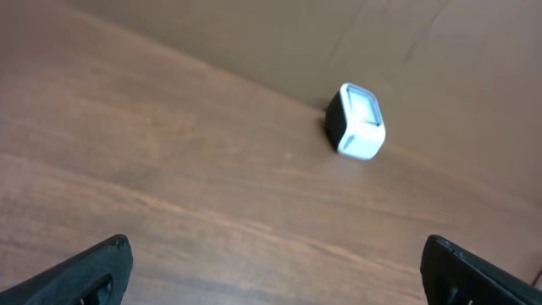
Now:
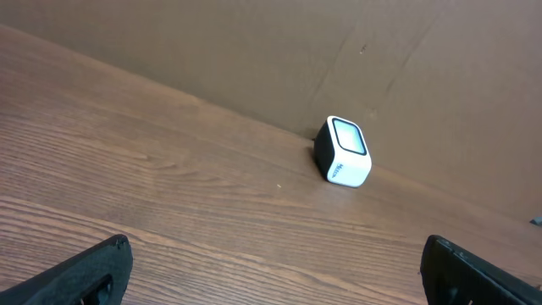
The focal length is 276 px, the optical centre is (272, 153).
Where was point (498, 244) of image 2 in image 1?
[507, 223]
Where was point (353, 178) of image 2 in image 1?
[365, 150]
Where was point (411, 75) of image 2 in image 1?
[432, 44]
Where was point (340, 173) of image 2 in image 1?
[352, 144]
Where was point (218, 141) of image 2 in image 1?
[225, 107]
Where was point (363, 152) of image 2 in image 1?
[378, 123]
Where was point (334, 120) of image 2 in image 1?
[349, 88]
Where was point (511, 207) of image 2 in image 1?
[522, 187]
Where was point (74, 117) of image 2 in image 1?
[76, 77]
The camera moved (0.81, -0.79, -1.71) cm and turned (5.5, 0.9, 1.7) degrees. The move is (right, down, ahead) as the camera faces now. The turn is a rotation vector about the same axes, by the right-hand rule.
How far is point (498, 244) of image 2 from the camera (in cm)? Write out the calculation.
In image 1: (507, 223)
Lens distortion: small
With the camera's turn undone = (507, 223) rotated by (-5.5, -0.9, -1.7) degrees = (508, 244)
Parallax in x = 508 - 498 = 10 px
Pixels from centre = 508 - 272 = 236 px
Depth = (focal length * move right - pixels from centre * move ahead) / parallax = (276 * 0.81 - 236 * (-1.71)) / 10 = (223.56 - (-403.56)) / 10 = 627.12 / 10 = 62.7 cm
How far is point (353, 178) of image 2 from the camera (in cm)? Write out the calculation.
In image 1: (365, 150)
Lens distortion: small
With the camera's turn undone = (365, 150) rotated by (-5.5, -0.9, -1.7) degrees = (361, 174)
Parallax in x = 361 - 353 = 8 px, too small to triangulate
Estimated depth ≈ 52.6 cm
